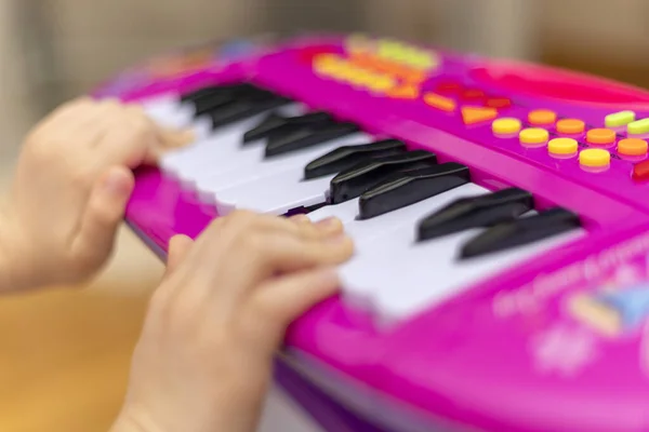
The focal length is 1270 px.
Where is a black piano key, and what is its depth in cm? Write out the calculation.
Position in the image: (521, 232)
Edge pixels: (461, 251), (578, 216)
Span in the image = sqrt((578 - 461)^2 + (251 - 216)^2) = 122 px
Actual span ≈ 3.7 cm
Distance = focal length * actual span / span in the image = 1270 * 3.7 / 122 = 38.5 cm
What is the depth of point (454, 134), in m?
0.471
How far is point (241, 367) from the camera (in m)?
0.390
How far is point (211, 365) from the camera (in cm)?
39.1
